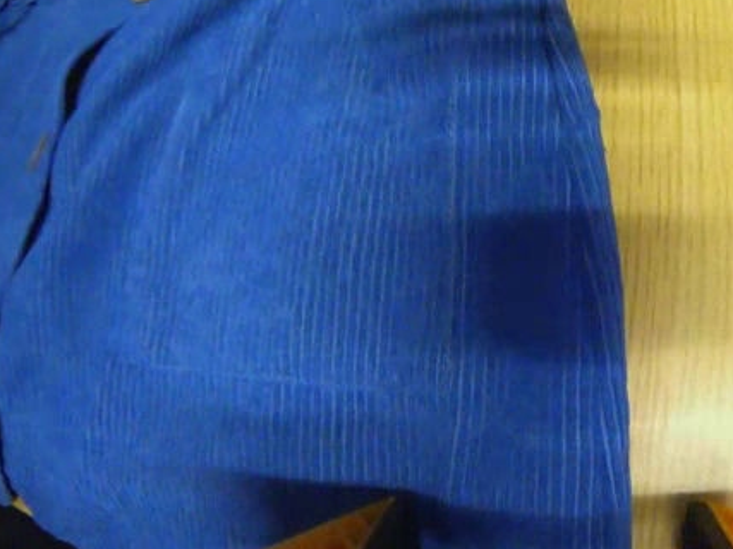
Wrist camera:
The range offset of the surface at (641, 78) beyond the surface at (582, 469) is 21 mm.
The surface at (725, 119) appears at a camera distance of 134 mm.
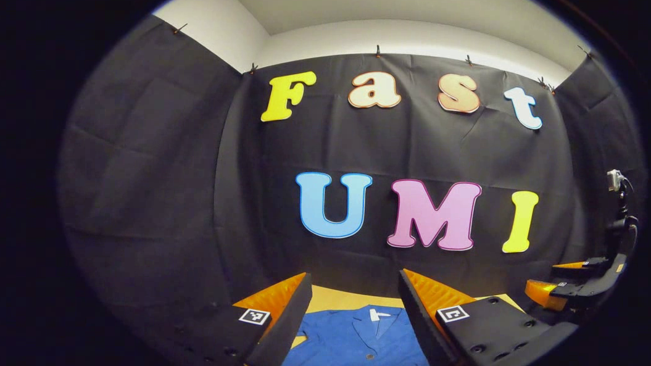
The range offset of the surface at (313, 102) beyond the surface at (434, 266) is 218 mm.
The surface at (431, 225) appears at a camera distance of 642 mm.
